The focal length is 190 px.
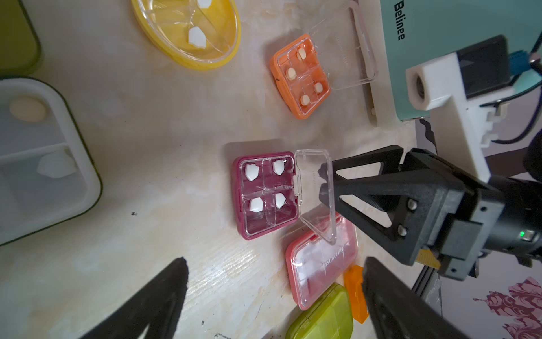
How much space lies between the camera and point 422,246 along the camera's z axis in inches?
5.43

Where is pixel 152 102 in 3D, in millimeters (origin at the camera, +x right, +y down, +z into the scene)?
(-84, -42, 134)

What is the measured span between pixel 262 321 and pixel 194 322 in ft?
0.236

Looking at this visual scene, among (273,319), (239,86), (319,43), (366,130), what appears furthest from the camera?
(366,130)

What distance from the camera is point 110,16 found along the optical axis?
120 mm

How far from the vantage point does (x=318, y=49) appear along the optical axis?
24.5 cm

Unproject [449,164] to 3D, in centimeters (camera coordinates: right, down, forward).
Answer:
(14.3, 0.0, 15.3)

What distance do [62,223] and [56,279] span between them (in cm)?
2.9

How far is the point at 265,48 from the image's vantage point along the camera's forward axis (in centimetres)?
19.4

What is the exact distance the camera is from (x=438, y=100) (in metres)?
0.136

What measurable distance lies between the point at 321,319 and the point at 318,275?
0.159 ft

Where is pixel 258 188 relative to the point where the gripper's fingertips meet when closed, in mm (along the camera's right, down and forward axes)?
(-12, -30, 79)

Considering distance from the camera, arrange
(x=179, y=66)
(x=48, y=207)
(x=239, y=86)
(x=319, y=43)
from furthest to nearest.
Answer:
1. (x=319, y=43)
2. (x=239, y=86)
3. (x=179, y=66)
4. (x=48, y=207)

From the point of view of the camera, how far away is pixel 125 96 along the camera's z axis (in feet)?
0.408

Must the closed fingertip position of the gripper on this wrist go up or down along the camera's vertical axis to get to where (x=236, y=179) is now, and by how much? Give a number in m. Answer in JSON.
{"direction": "up", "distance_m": 0.039}

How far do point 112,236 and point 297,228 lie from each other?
0.168 metres

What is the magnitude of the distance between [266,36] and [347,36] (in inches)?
6.38

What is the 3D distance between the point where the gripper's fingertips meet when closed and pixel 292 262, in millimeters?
109

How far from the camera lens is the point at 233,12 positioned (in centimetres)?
15.7

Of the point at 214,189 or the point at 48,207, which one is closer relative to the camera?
the point at 48,207

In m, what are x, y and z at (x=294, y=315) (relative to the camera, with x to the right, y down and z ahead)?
(0.026, 0.162, 0.217)

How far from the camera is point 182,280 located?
9.2cm

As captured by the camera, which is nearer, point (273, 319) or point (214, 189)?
point (214, 189)

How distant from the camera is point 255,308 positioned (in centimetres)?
18.5

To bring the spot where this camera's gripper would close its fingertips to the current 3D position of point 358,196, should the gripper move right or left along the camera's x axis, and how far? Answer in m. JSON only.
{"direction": "right", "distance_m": 0.079}

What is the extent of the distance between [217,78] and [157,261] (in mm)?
141

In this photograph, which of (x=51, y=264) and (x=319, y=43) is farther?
(x=319, y=43)
